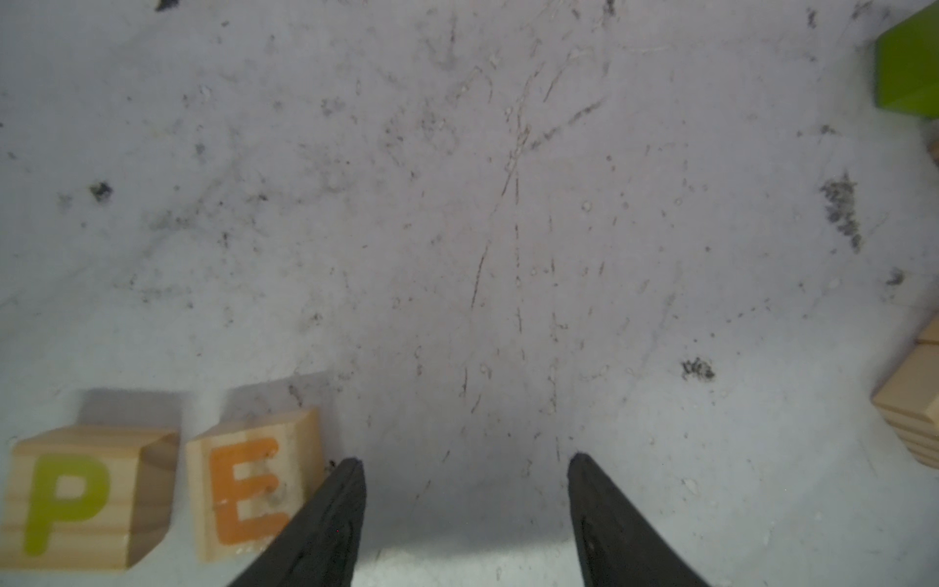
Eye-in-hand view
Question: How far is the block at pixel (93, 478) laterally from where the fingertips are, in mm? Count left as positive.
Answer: +95

